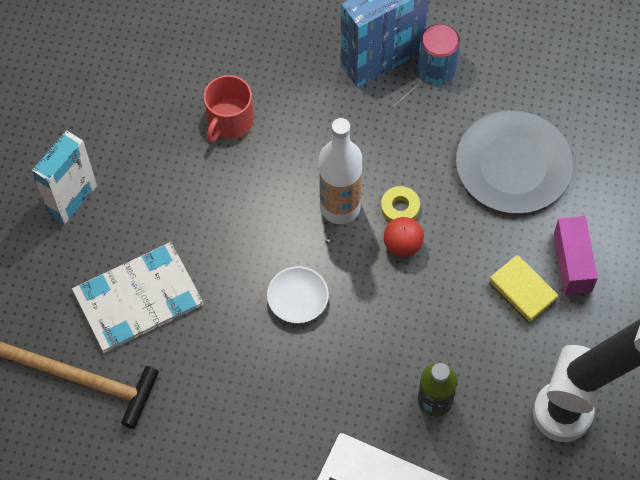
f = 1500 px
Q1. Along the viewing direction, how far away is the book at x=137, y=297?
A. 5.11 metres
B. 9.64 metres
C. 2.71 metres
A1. C. 2.71 metres

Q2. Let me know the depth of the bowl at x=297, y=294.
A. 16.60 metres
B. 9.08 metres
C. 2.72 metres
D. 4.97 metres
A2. C. 2.72 metres

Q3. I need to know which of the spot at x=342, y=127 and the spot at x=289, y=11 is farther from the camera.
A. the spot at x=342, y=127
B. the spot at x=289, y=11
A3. B. the spot at x=289, y=11

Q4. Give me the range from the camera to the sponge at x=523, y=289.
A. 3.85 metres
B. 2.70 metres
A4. B. 2.70 metres

